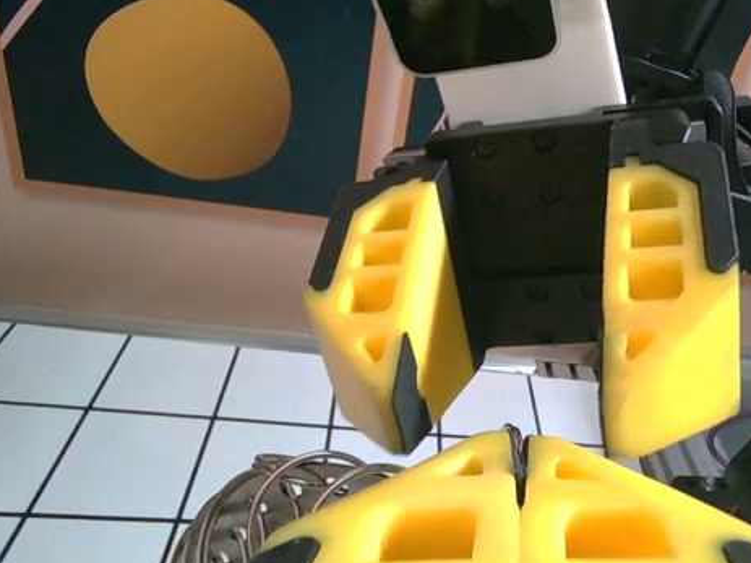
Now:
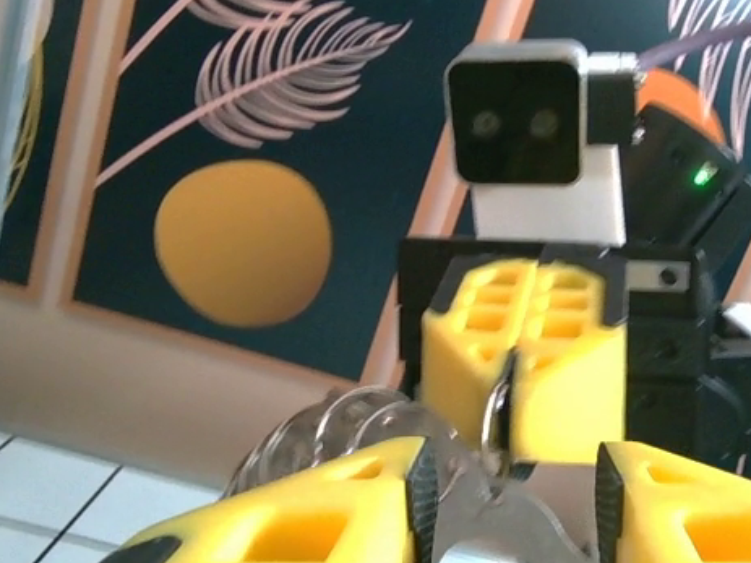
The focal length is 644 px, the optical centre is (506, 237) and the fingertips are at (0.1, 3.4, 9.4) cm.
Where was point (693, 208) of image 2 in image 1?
[692, 3]
